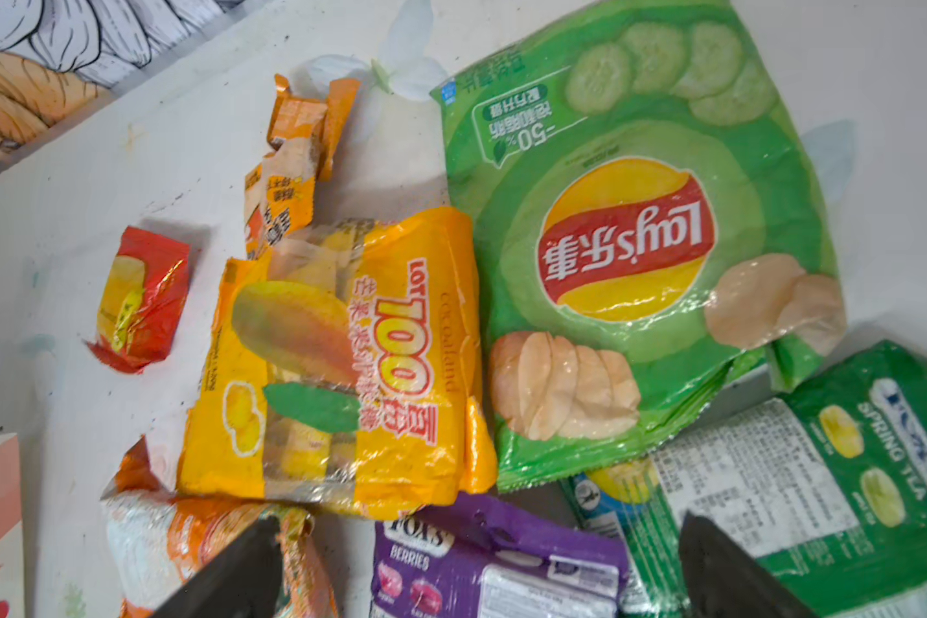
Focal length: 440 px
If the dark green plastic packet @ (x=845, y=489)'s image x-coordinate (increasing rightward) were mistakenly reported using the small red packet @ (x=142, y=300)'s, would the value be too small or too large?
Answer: Too small.
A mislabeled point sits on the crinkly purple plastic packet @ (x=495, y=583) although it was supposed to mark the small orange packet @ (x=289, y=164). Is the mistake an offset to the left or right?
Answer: Right.
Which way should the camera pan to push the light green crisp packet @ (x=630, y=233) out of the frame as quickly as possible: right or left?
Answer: Left.
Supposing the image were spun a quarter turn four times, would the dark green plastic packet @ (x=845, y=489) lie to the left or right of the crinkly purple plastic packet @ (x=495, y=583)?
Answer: Right.
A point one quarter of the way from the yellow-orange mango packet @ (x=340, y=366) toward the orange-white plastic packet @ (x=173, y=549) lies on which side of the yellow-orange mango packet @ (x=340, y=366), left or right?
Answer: Left.
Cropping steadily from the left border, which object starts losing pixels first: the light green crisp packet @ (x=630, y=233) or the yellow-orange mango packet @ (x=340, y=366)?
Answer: The yellow-orange mango packet.
